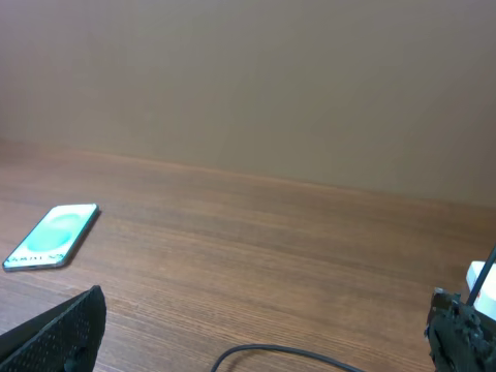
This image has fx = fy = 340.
(1) are your jaws right of the phone at 47,248?
a: Yes
b: No
Solution: a
(2) After the gripper moves 100 mm in its pointing direction, are the fingertips beyond the point level with the phone at 47,248?
a: No
b: Yes
Solution: a
